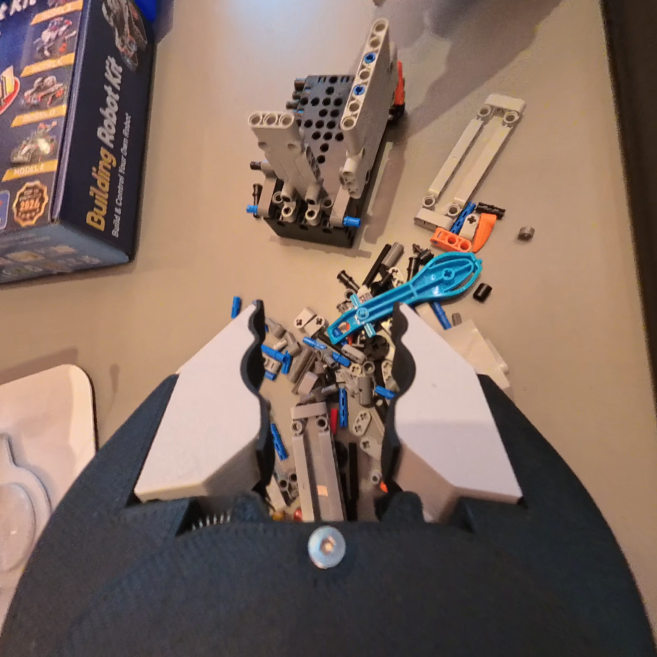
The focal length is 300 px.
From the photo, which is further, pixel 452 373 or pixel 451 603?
pixel 452 373

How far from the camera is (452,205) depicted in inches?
7.23

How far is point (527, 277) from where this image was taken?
17.4 centimetres

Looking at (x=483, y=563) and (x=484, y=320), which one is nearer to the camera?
(x=483, y=563)

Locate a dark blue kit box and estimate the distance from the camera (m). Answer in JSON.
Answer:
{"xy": [66, 133], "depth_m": 0.210}

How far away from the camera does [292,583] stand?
4.4cm

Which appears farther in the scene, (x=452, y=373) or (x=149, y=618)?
(x=452, y=373)

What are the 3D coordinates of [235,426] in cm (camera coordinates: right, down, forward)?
(-2.3, 2.4, 7.4)

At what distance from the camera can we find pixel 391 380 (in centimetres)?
17.6

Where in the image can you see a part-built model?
(320, 144)

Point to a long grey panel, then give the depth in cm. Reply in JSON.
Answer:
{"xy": [472, 160], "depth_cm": 19.3}

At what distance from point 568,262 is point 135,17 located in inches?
15.40

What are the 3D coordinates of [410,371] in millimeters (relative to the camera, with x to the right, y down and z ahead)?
(26, 14, 93)

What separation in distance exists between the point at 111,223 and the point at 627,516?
1.197 ft

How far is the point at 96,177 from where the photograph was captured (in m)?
0.224

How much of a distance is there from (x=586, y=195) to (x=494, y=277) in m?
0.066

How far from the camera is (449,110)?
8.01 inches

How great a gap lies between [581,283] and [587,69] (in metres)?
0.132

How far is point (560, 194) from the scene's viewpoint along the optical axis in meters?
0.176

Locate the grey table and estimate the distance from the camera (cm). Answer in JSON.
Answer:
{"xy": [203, 288], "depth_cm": 23.1}

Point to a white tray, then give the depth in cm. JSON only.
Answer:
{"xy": [27, 425], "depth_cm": 24.9}

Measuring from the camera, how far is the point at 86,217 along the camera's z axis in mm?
215
